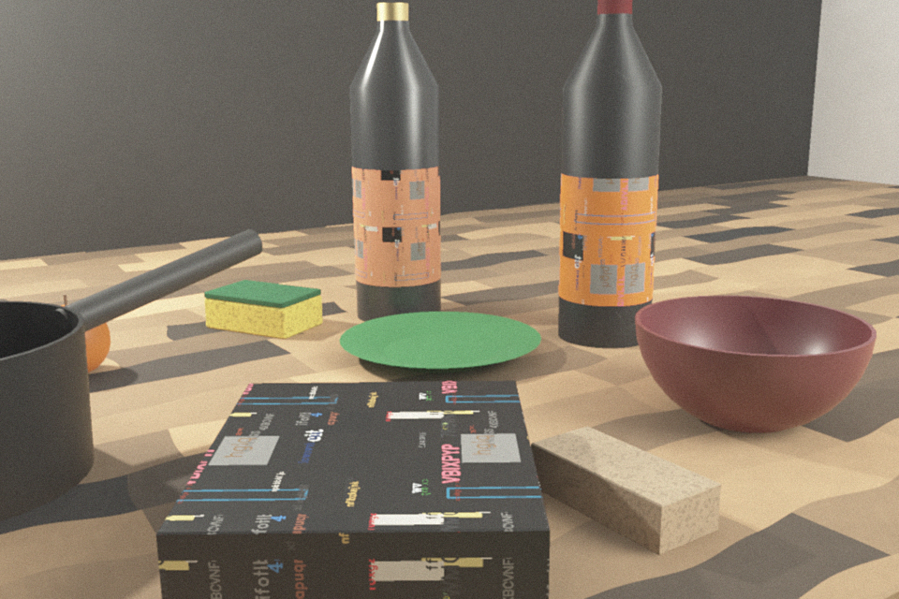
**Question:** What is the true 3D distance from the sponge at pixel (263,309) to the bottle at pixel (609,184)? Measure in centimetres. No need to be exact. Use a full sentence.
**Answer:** The vector from the sponge at pixel (263,309) to the bottle at pixel (609,184) has a length of 34 cm.

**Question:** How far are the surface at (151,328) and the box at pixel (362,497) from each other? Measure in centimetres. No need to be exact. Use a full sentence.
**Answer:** In the real scene, the surface at (151,328) and the box at pixel (362,497) are separated by 57 cm, point to point.

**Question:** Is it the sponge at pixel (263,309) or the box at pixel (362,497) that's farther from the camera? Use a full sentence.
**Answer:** Checking the sponge at pixel (263,309) against the box at pixel (362,497), the farther from the camera turns out to be the sponge.

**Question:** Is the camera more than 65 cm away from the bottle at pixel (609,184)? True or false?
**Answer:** True.

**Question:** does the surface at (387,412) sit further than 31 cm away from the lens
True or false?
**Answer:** True.

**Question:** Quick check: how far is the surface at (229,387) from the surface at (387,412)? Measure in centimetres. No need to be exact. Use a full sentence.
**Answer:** The segment joining the surface at (229,387) and the surface at (387,412) has a length of 26 cm.

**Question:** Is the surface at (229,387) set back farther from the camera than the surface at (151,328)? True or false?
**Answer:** False.

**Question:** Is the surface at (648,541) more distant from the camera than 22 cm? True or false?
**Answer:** True.

